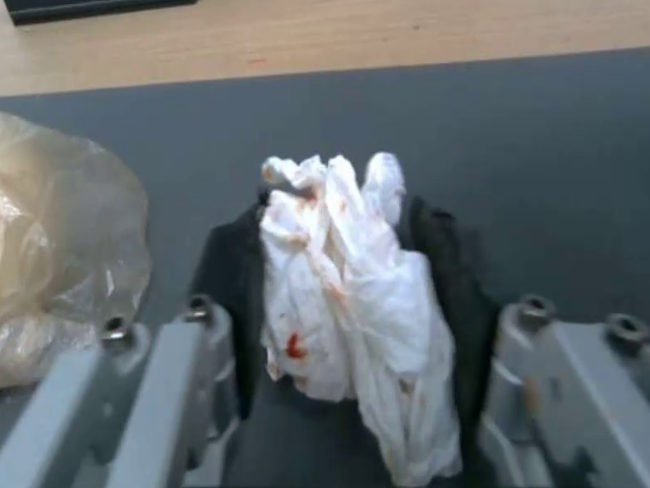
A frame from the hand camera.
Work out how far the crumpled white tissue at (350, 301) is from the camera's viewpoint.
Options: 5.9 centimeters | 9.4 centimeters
9.4 centimeters
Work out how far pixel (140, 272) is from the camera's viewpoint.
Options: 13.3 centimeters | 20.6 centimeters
13.3 centimeters
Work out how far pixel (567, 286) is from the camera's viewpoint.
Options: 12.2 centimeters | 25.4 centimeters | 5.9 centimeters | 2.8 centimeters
12.2 centimeters
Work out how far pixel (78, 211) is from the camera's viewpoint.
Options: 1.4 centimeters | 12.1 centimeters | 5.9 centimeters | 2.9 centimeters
12.1 centimeters
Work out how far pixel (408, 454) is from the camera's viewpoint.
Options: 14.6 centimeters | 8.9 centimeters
8.9 centimeters
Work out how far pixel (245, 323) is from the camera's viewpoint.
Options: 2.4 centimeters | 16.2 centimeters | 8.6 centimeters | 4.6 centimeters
8.6 centimeters
